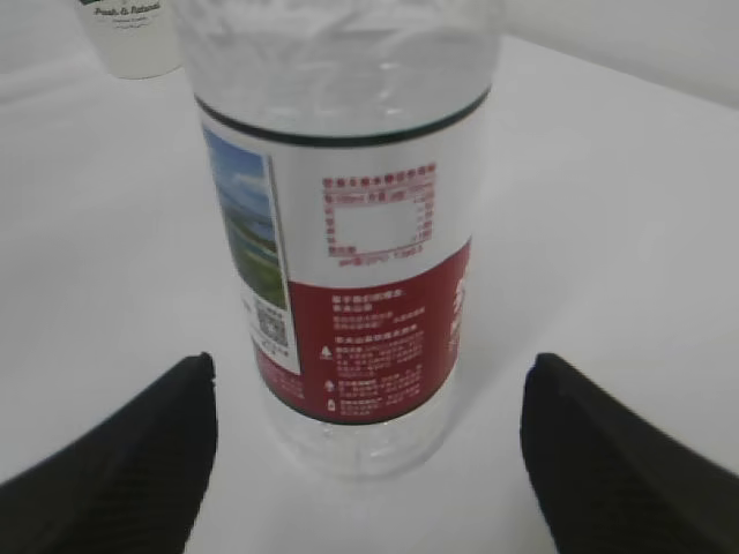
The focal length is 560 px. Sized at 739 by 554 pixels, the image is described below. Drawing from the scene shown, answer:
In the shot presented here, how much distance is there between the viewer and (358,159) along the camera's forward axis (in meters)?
0.102

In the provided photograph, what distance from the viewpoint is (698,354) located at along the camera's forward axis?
0.711ft

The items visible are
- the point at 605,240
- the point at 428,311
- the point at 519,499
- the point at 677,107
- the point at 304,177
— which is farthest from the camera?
the point at 677,107

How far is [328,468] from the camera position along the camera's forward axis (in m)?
0.177

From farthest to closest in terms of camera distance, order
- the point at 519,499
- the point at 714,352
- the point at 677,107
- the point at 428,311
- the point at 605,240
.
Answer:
1. the point at 677,107
2. the point at 605,240
3. the point at 714,352
4. the point at 519,499
5. the point at 428,311

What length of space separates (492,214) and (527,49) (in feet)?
0.696

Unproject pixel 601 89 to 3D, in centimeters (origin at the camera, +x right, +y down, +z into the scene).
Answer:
(15.4, -11.3, 38.5)

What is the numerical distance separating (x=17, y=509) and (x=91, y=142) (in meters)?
0.318

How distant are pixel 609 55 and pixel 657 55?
0.114ft

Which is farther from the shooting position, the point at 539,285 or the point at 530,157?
the point at 530,157

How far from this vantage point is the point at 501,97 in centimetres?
37.8

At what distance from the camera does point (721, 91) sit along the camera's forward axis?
14.75 inches

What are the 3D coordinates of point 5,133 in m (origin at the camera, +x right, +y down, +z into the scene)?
(-0.226, -0.076, 0.351)

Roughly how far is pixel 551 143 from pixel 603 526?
282mm

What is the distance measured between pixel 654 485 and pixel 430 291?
66 mm

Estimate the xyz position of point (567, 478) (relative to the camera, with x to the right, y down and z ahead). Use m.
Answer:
(0.032, 0.036, 0.092)

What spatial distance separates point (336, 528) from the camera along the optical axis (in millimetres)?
170

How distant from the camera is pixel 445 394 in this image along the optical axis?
0.573ft

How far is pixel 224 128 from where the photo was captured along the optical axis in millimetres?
106

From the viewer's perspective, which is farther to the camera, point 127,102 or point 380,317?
point 127,102

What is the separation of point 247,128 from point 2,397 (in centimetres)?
16.9

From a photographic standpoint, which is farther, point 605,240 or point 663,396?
point 605,240

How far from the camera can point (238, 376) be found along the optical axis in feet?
0.691
